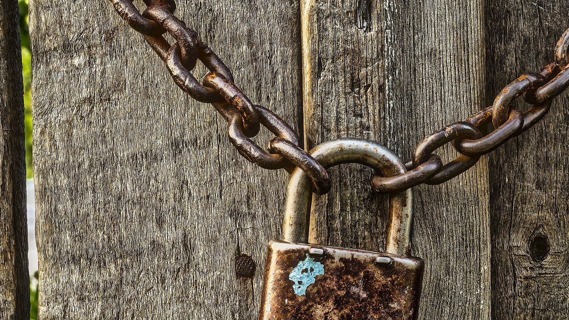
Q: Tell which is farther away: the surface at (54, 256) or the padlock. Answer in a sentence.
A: The surface at (54, 256) sits farther back.
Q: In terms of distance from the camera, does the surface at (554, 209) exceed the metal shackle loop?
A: yes
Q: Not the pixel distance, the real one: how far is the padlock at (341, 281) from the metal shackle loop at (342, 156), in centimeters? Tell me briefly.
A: Estimated: 5.0 centimeters.
